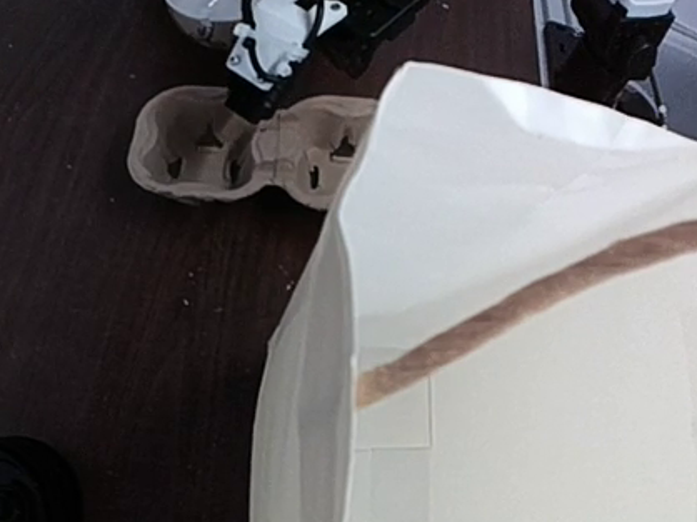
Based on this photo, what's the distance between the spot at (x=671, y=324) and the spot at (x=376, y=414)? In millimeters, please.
159 millimeters
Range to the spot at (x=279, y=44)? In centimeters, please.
32.5 centimeters
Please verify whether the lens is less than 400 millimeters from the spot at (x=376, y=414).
yes
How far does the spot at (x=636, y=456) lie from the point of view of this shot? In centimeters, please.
23.6 centimeters
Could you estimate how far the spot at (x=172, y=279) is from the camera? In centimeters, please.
39.7 centimeters
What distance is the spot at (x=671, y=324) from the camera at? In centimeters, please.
25.2 centimeters
